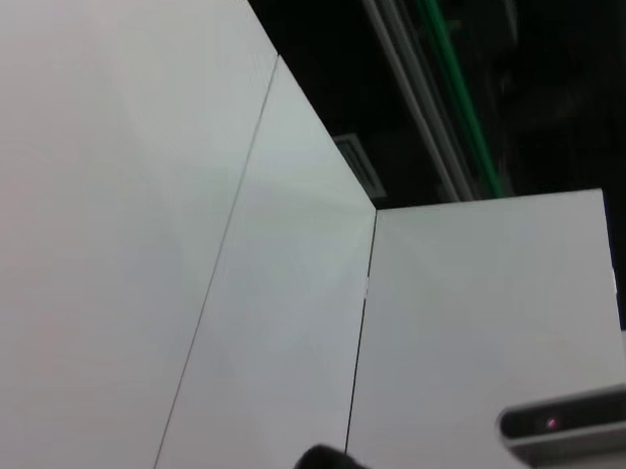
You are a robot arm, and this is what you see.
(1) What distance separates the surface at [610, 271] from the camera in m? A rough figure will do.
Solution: 0.95
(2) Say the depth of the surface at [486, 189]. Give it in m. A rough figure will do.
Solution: 2.97
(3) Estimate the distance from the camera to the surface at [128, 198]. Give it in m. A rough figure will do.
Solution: 0.56
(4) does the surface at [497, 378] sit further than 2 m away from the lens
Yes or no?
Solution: No.
